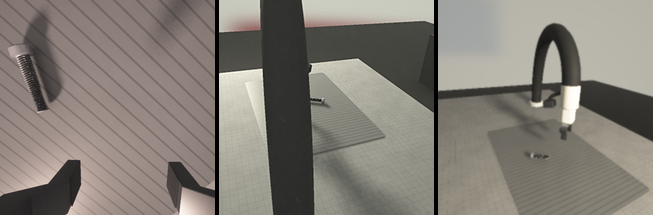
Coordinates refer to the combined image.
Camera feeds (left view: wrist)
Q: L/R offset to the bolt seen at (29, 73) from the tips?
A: left by 9 centimetres
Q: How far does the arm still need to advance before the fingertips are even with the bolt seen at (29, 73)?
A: 5 centimetres
